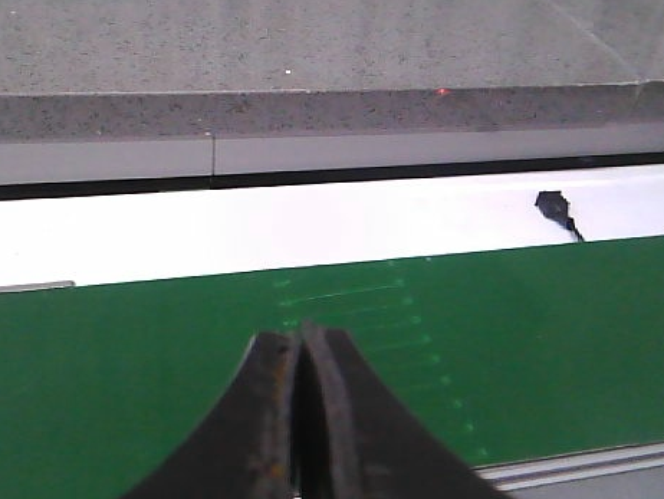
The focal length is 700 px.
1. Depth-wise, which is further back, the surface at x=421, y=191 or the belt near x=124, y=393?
The surface at x=421, y=191.
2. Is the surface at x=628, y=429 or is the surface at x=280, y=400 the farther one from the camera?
The surface at x=628, y=429.
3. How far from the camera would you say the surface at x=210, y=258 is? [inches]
20.9 inches.
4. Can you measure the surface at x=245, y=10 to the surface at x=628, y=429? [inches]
19.2 inches.
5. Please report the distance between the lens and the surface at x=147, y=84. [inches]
21.0 inches.
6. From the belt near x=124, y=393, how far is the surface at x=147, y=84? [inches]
10.7 inches.
